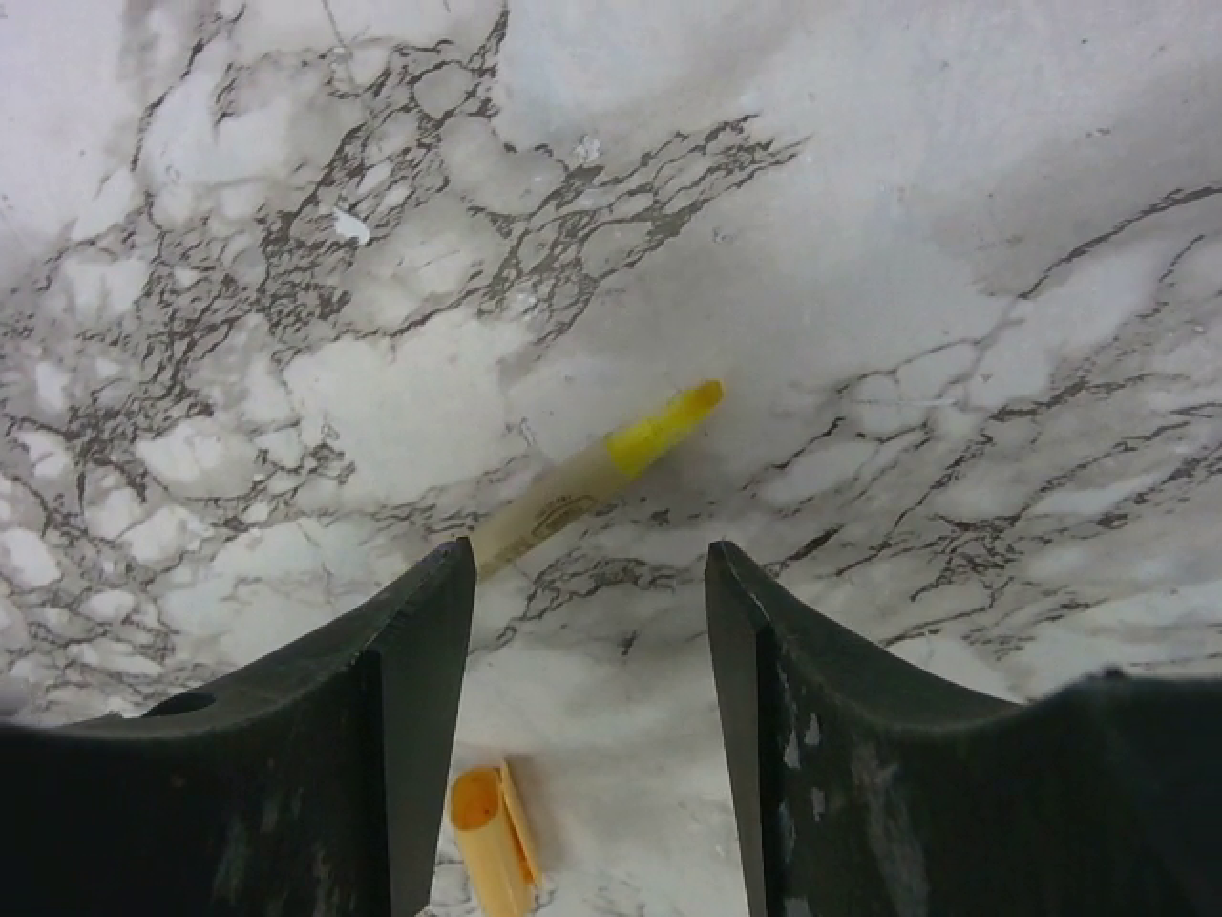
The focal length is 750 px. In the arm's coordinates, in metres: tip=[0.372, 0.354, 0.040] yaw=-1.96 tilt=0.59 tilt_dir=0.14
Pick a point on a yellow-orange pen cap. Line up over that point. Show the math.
Yellow-orange pen cap: pixel (634, 447)
Where the gripper would land: (620, 519)
Error right in the image ≈ 0.005 m
Error up in the image ≈ 0.019 m
Image right, in the arm's axes = (cos(yaw), sin(yaw)) = (cos(-1.96), sin(-1.96)) = (-0.379, -0.925)
Image up, in the arm's axes = (-sin(yaw), cos(yaw)) = (0.925, -0.379)
Move = error right * image right + error up * image up = 0.005 * (-0.379, -0.925) + 0.019 * (0.925, -0.379) = (0.016, -0.012) m
New position = tip + move = (0.372, 0.354) + (0.016, -0.012) = (0.388, 0.342) m
Length of the move = sqrt(0.016^2 + (-0.012)^2) = 0.02000 m
Lined up to begin with (within 0.02 m)? 0.02000 >= 0.02, so no
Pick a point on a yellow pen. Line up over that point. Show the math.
Yellow pen: pixel (583, 482)
Where the gripper would land: (620, 519)
Error right in the image ≈ -0.006 m
Error up in the image ≈ 0.010 m
Image right, in the arm's axes = (cos(yaw), sin(yaw)) = (cos(-1.96), sin(-1.96)) = (-0.379, -0.925)
Image up, in the arm's axes = (-sin(yaw), cos(yaw)) = (0.925, -0.379)
Move = error right * image right + error up * image up = -0.006 * (-0.379, -0.925) + 0.010 * (0.925, -0.379) = (0.012, 0.002) m
New position = tip + move = (0.372, 0.354) + (0.012, 0.002) = (0.384, 0.356) m
Length of the move = sqrt(0.012^2 + 0.002^2) = 0.012 m
Lined up to begin with (within 0.02 m)? 0.012 < 0.02, so yes
